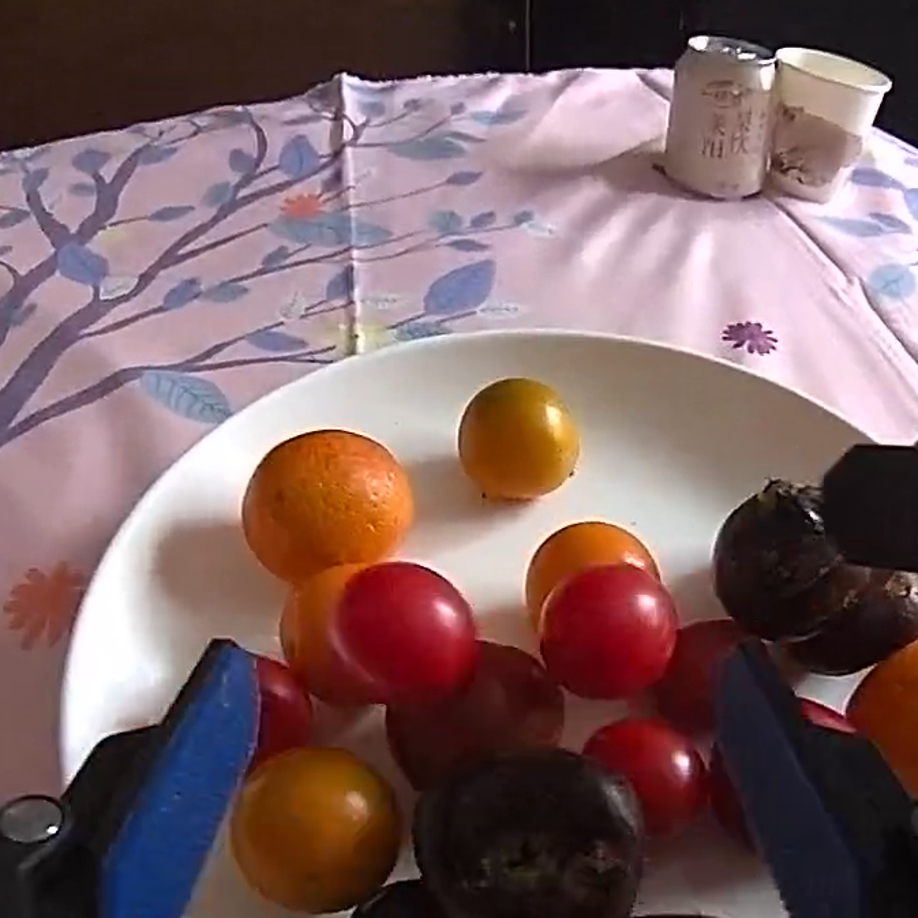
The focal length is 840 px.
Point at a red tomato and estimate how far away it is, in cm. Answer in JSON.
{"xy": [606, 621], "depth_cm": 17.9}
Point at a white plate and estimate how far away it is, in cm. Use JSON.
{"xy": [682, 437], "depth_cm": 28.5}
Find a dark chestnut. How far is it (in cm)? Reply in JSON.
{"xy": [523, 843], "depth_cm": 14.0}
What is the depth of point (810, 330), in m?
0.374
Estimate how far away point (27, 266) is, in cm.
39.6
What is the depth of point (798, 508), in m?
0.194
